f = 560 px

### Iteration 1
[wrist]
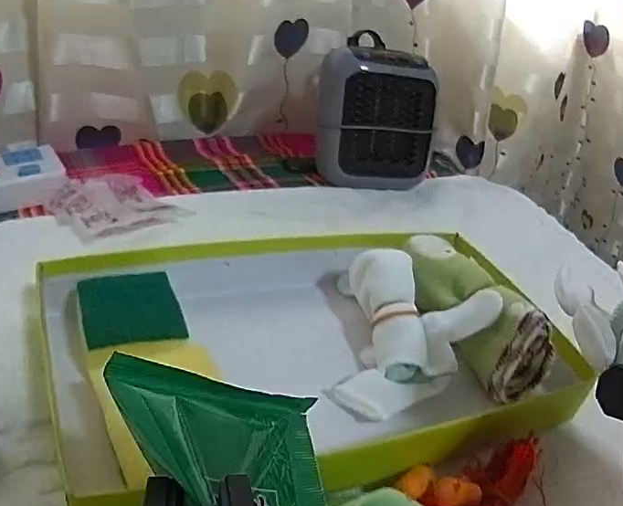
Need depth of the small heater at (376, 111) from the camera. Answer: 50.2 cm

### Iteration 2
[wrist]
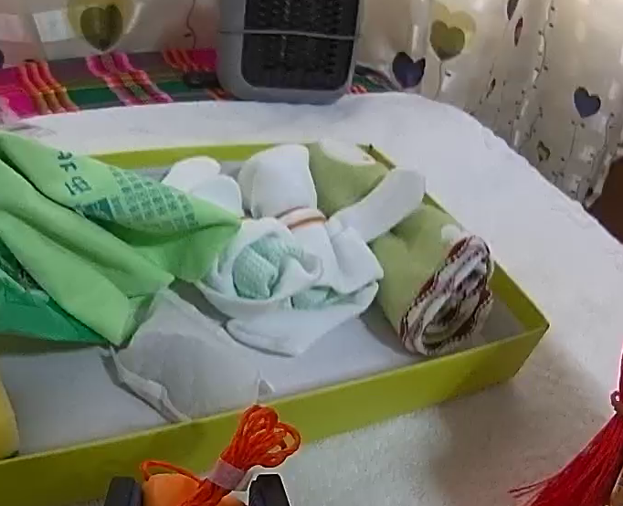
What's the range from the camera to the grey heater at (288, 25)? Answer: 42.1 cm
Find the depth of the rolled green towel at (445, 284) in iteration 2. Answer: 21.6 cm
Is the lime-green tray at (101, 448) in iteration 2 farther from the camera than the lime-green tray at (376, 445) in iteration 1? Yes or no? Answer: no
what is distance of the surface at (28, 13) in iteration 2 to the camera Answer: 41.8 cm
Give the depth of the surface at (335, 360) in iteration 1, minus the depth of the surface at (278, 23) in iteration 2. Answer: -12.2 cm
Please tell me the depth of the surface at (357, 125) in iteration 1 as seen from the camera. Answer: 50.2 cm
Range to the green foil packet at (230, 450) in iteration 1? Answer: 12.8 cm
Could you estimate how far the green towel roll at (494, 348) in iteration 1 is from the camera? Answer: 28.7 cm
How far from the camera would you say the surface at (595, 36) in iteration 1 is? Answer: 83.0 cm
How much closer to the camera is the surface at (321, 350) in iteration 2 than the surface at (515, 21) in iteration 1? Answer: 46.4 cm
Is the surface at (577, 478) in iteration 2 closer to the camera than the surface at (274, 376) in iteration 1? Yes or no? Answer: yes
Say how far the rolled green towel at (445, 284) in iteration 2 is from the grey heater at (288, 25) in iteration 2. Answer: 28.7 cm
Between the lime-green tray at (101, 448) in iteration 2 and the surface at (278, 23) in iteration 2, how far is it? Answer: 37.0 cm
